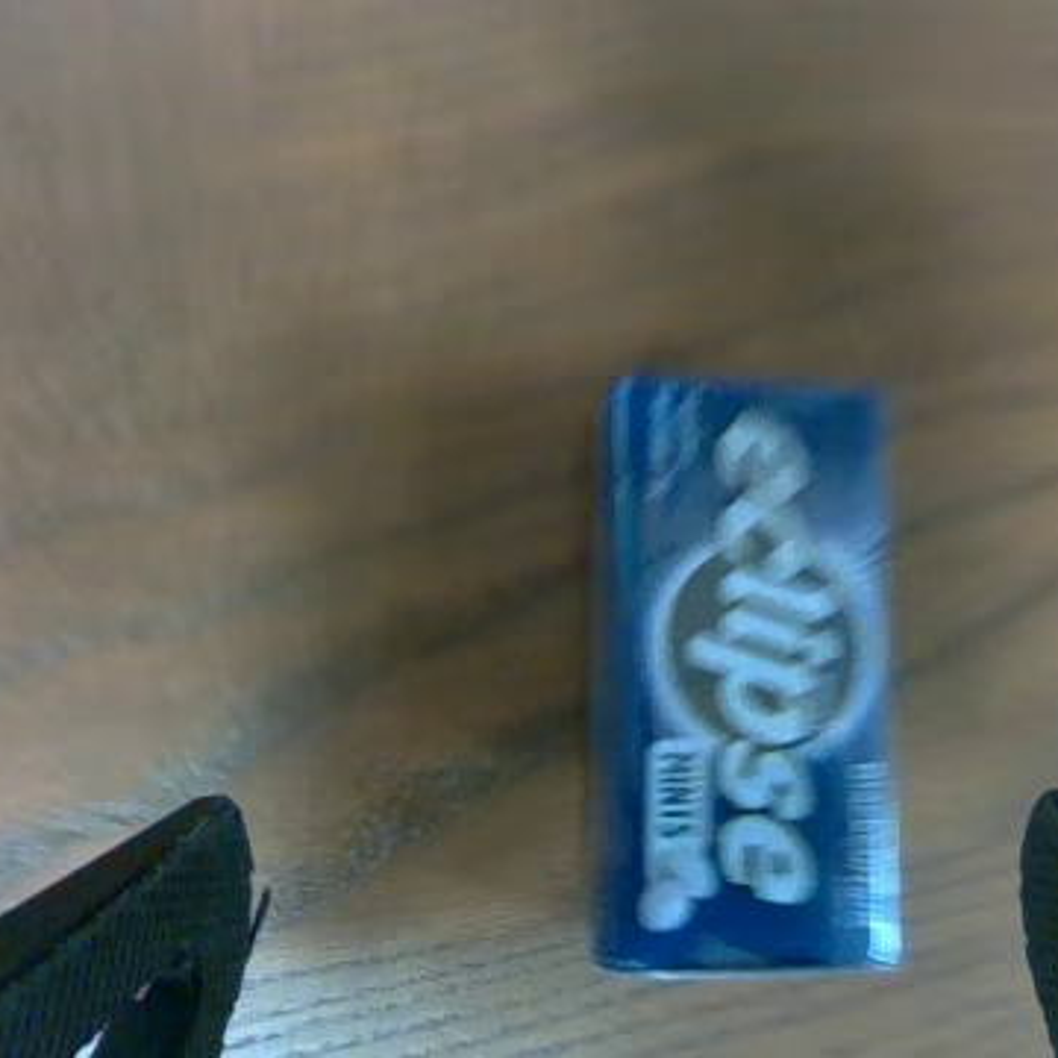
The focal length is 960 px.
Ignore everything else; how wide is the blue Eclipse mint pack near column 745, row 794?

Roughly 39 millimetres.

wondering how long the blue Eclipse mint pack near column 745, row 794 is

Roughly 77 millimetres.

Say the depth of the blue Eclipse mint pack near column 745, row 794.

Roughly 122 millimetres.

